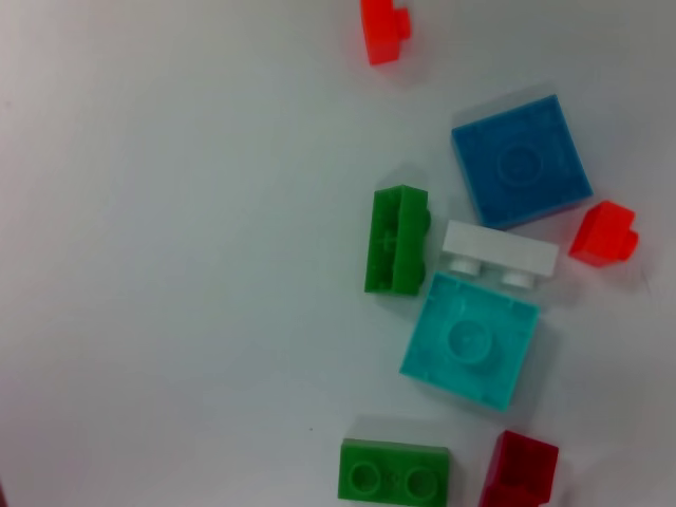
the spot at pixel <331, 49> observed depth: 207 mm
spatial distance the spot at pixel <331, 49> to the spot at pixel <209, 227>: 70 mm
camera range to the spot at pixel <244, 105>: 207 mm
the spot at pixel <151, 294> distance from viewpoint: 202 mm
distance camera to the spot at pixel <93, 404>: 199 mm
the spot at pixel <242, 475> camera depth: 193 mm
